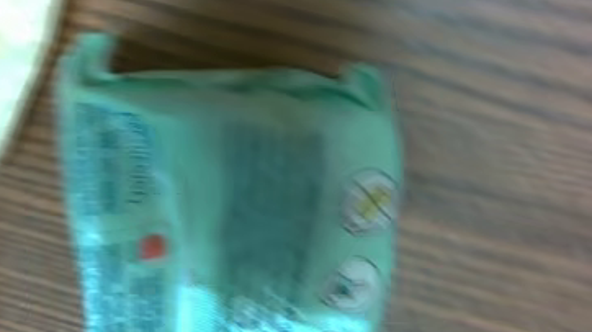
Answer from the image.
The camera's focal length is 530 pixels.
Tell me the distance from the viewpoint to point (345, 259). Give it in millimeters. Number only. 98
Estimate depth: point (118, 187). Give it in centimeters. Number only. 9.4
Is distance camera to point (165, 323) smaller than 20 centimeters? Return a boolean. True
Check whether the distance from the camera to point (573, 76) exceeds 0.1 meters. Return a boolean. True
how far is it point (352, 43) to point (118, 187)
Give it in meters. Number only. 0.062
